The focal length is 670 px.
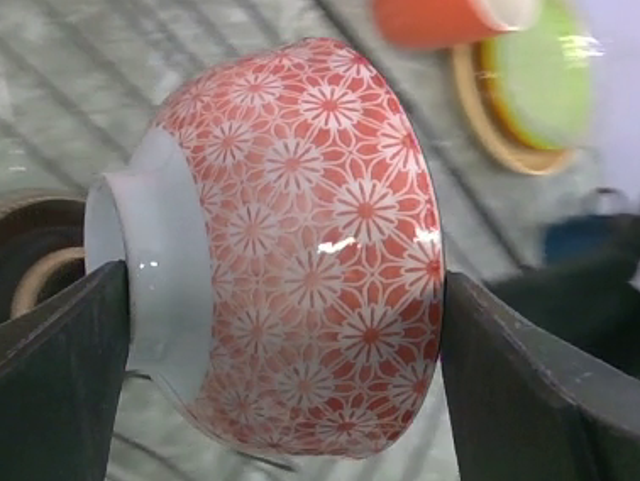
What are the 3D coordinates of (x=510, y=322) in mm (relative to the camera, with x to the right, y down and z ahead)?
(31, 13, 111)

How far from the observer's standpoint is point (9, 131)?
0.34 m

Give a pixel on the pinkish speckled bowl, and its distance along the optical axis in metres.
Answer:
[303, 234], 0.130 metres

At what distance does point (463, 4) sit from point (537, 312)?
0.719 feet

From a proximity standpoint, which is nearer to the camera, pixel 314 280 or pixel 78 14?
pixel 314 280

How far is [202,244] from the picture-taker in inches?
5.28

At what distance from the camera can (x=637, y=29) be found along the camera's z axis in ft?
2.27

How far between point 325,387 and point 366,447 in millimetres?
21

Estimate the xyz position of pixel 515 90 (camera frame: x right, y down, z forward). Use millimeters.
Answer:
(171, -131, 573)

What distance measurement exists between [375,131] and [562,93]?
53.7cm

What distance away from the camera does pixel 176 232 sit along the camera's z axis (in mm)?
136

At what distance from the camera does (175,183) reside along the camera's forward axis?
0.457 ft

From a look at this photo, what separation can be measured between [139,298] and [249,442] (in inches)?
1.55

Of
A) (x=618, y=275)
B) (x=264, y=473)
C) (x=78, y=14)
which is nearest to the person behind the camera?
(x=618, y=275)

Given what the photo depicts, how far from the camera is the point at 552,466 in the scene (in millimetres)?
82

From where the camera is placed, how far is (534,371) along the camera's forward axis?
9.0 cm

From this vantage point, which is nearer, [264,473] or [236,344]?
[236,344]

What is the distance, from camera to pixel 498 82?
0.55 metres
